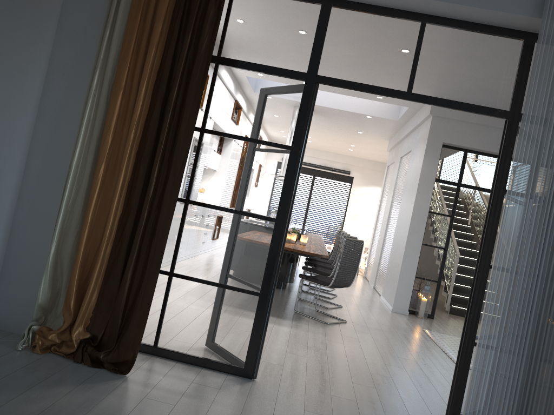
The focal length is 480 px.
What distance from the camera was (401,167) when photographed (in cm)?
946

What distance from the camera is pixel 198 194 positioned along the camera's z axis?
11.1 ft

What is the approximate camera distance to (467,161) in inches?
295

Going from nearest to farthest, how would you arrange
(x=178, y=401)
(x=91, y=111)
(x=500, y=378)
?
1. (x=178, y=401)
2. (x=500, y=378)
3. (x=91, y=111)

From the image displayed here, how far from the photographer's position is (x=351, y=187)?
1575 centimetres

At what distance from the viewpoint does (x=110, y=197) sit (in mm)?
3102

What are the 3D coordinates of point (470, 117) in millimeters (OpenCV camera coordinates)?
(2939, -1178, 7287)

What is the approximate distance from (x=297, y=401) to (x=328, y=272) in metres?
3.77

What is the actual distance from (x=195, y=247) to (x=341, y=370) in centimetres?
162

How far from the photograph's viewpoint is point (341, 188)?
1615 cm

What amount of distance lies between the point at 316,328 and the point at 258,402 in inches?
91.7

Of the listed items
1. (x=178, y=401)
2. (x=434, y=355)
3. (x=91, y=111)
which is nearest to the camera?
(x=178, y=401)

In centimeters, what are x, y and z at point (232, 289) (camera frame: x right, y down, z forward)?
(-31, 66, 332)

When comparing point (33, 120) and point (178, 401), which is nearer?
point (178, 401)

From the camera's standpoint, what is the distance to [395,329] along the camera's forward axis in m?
6.03

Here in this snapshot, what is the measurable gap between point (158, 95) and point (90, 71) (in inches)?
21.8

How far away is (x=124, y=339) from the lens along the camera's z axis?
115 inches

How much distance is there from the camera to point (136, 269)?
9.90 ft

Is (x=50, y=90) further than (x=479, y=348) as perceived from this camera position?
Yes

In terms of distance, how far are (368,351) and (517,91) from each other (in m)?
2.76

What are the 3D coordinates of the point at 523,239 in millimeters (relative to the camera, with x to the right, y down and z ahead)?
(1512, 275, 2943)

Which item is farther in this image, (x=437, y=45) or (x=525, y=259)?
(x=437, y=45)

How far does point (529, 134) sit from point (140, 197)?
2469 mm
